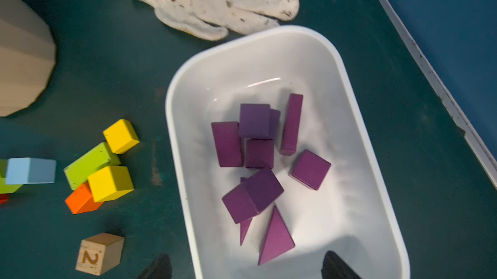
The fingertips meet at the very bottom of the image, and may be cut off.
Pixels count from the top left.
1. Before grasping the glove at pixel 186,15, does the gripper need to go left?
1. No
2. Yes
2
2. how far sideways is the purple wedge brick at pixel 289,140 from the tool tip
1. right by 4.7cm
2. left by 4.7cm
1
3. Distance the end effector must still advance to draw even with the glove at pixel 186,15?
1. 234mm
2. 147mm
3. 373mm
1
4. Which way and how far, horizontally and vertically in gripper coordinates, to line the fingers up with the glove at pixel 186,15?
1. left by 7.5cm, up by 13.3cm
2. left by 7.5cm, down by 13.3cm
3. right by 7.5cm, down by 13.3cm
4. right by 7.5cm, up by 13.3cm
1
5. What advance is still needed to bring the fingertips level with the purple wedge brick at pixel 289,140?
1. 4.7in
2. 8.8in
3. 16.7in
1
